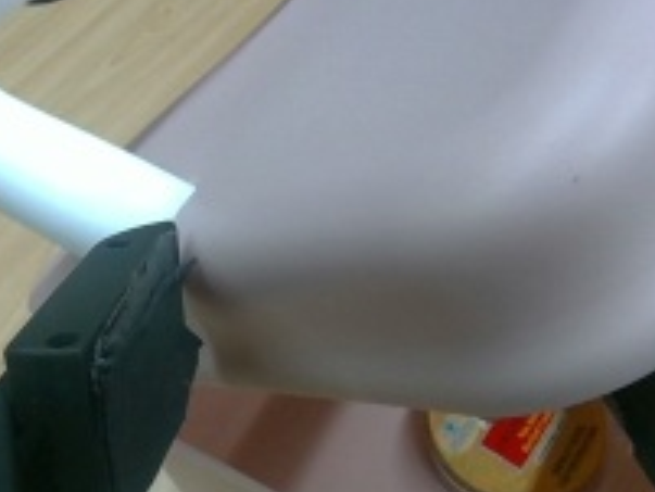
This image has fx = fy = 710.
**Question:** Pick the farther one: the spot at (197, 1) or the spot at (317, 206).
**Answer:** Looks like the spot at (197, 1).

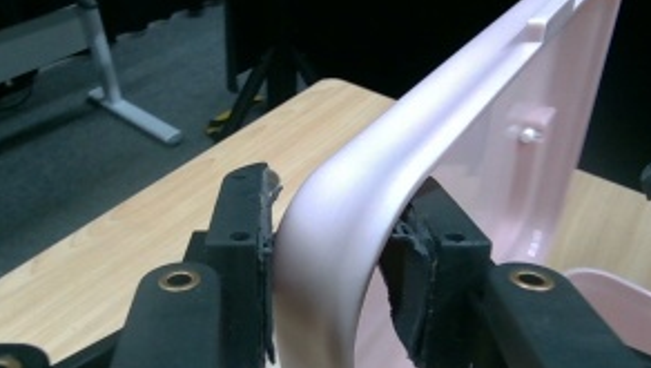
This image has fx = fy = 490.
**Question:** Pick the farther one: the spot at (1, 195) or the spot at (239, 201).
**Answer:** Looks like the spot at (1, 195).

